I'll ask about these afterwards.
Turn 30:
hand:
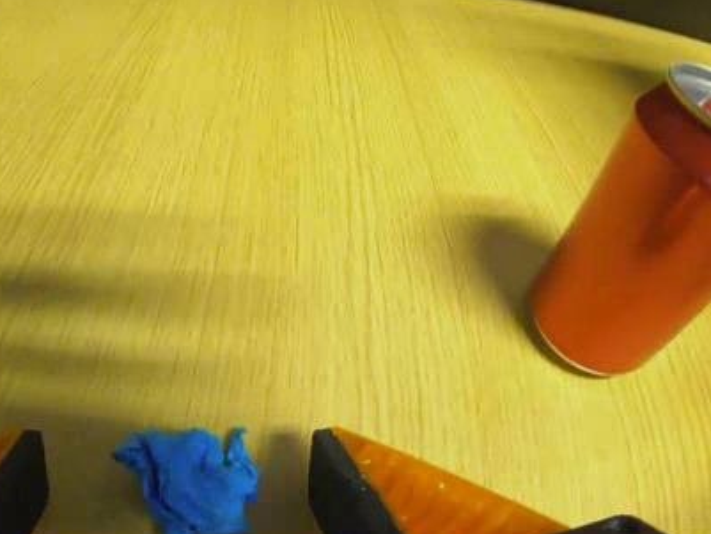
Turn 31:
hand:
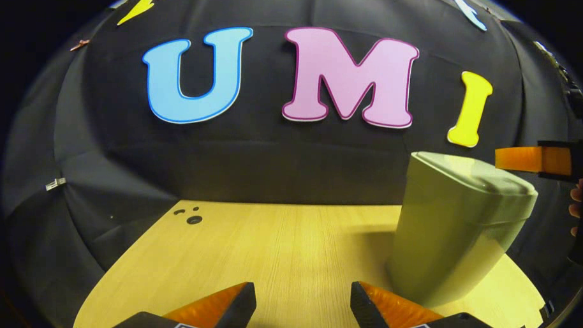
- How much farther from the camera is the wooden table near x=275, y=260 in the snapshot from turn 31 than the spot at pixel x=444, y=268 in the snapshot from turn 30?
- 187mm
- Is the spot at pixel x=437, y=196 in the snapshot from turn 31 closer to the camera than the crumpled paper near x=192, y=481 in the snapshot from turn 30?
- No
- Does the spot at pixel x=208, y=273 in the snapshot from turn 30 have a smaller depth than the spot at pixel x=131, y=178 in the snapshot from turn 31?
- Yes
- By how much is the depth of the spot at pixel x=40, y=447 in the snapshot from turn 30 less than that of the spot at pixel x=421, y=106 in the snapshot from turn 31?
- 358mm
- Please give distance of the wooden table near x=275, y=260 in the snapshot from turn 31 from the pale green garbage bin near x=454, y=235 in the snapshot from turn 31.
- Roughly 378mm
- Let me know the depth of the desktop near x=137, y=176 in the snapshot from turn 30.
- Roughly 229mm
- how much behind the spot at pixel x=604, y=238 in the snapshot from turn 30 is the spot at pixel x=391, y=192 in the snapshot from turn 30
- Roughly 80mm
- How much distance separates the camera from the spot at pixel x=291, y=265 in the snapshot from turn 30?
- Roughly 216mm
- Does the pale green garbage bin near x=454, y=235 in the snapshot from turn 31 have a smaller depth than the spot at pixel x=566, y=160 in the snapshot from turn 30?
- Yes
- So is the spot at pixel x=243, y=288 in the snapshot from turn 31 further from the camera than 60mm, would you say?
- Yes
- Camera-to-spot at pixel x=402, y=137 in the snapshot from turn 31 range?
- Roughly 528mm
